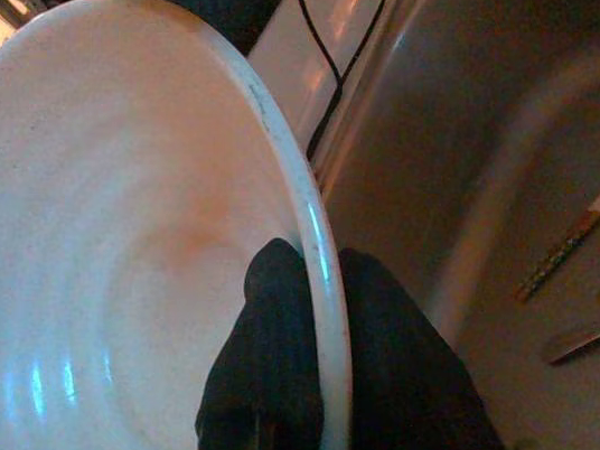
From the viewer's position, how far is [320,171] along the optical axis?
49.2cm

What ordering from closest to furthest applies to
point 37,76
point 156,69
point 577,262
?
point 156,69, point 37,76, point 577,262

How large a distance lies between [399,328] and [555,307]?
1.193 ft

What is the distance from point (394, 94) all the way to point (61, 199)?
0.40 metres

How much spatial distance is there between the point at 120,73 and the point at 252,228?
0.174ft

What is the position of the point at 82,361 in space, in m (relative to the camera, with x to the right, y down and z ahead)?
(-0.077, 0.048, 0.156)

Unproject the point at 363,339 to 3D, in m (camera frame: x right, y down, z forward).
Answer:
(0.009, 0.017, 0.065)

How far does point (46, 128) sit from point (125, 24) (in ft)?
0.20

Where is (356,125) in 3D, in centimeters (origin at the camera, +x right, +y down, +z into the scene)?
(5.9, -10.3, 47.7)

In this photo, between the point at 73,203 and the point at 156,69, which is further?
the point at 73,203

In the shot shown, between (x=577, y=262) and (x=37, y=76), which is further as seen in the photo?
(x=577, y=262)

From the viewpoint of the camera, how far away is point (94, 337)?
156mm

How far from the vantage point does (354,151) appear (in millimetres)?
473

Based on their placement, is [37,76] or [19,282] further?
[19,282]

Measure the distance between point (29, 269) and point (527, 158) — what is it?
1.495 ft

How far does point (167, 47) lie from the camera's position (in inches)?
3.63

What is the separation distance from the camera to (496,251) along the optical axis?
17.77 inches

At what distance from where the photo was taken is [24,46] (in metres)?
0.12

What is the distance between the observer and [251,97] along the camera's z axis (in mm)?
72

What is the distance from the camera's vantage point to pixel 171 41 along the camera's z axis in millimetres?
88

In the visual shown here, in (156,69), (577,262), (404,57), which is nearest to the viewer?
(156,69)

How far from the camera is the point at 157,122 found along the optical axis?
12.3 centimetres

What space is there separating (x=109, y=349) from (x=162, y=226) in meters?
0.05
